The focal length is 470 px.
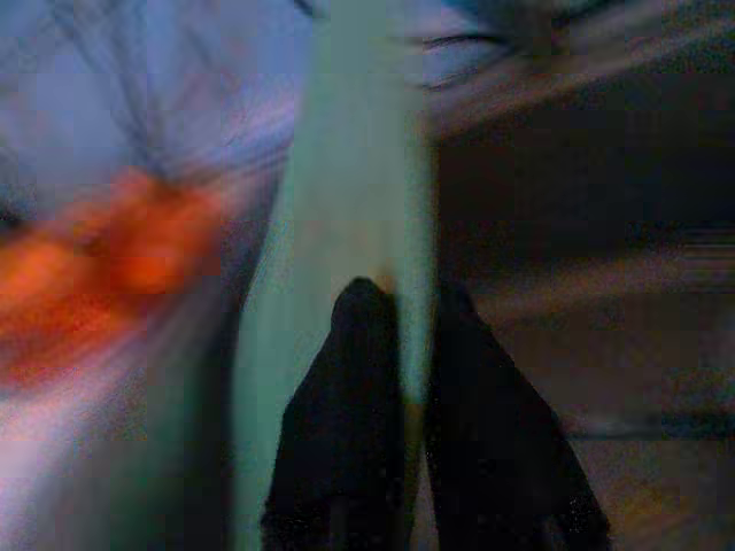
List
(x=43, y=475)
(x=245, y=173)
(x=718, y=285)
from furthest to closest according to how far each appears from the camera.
(x=245, y=173)
(x=718, y=285)
(x=43, y=475)

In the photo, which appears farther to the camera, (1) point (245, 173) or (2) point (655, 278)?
(1) point (245, 173)

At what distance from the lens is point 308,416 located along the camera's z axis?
0.062 meters

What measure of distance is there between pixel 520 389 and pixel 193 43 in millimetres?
453

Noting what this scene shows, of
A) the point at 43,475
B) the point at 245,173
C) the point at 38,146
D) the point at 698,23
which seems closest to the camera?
the point at 43,475

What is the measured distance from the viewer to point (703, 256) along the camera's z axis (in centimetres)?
33.0

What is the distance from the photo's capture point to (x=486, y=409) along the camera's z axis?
0.202ft

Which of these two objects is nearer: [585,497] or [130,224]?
[585,497]

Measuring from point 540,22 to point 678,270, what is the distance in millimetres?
205

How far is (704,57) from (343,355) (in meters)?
0.311

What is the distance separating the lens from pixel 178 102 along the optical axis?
1.497 feet

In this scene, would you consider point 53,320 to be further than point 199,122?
No

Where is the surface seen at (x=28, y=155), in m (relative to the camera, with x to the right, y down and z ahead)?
(-0.408, -0.132, 0.540)

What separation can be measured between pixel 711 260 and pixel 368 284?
1.143 ft

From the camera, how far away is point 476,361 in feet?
0.221

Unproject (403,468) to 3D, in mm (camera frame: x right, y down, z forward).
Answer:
(5, 28, 62)

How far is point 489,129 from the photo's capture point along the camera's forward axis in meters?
0.322

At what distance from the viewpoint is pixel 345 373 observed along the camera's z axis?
65 mm

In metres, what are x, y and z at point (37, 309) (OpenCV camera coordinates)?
(-0.234, 0.031, 0.318)

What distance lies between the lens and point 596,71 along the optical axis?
0.287m

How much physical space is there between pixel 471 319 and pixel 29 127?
614mm

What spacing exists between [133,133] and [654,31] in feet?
1.553

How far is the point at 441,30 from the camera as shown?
368 mm
